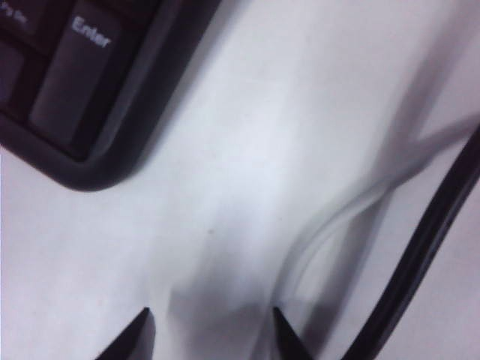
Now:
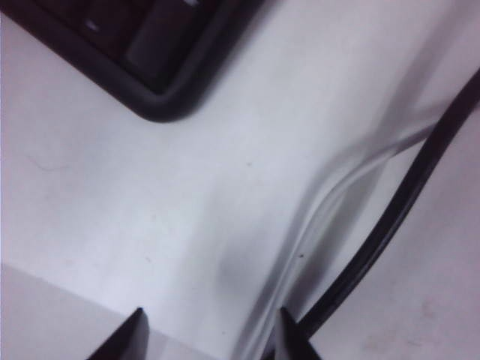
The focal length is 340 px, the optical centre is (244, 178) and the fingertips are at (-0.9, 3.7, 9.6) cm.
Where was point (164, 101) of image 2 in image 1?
[88, 168]
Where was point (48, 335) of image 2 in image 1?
out of view
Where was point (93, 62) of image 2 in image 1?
out of view
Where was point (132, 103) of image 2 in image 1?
[54, 172]
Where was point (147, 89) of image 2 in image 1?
[65, 156]
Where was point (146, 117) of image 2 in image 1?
[72, 187]
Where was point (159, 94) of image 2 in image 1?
[80, 160]
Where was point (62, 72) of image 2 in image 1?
out of view
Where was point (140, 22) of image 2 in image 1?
[42, 73]
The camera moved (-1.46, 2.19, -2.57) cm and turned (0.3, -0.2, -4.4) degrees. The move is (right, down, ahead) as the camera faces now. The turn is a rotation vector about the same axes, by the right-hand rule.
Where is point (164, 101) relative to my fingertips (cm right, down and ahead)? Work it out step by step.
Same point in image 1: (88, 168)
Lens distortion: small
With the camera's turn undone = (88, 168) rotated by (-0.3, 0.2, 4.4) degrees = (91, 158)
Disparity in x = 91 - 164 = -73 px
Pixels from centre = 91 - 244 = -153 px
Depth = (focal length * move right - pixels from centre * move ahead) / disparity = (340 * (-1.46) - (-153) * (-2.57)) / (-73) = (-496.4 - 393.21) / (-73) = -889.61 / (-73) = 12.2 cm
Right of the camera = (x - centre x) * depth / focal length = (164 - 244) * 12.2 / 340 = -2.9 cm
Down from the camera = (y - centre y) * depth / focal length = (101 - 178) * 12.2 / 340 = -2.8 cm
From the fingertips = (right, down, depth) - fingertips = (-2.9, -2.8, 12.2) - (-0.9, 3.7, 9.6) = (-2.0, -6.5, 2.6) cm
Would closing now pinch that exact spot? no
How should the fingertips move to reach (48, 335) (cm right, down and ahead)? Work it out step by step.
Same point in image 1: out of view, so can't triangulate
Estimated depth: about 14.9 cm
Right of the camera = (x - centre x) * depth / focal length = (48 - 244) * 14.9 / 340 = -8.6 cm
Down from the camera = (y - centre y) * depth / focal length = (335 - 178) * 14.9 / 340 = 6.9 cm
From the fingertips = (right, down, depth) - fingertips = (-8.6, 6.9, 14.9) - (-0.9, 3.7, 9.6) = (-7.7, 3.2, 5.3) cm
Would closing now pinch that exact spot? no
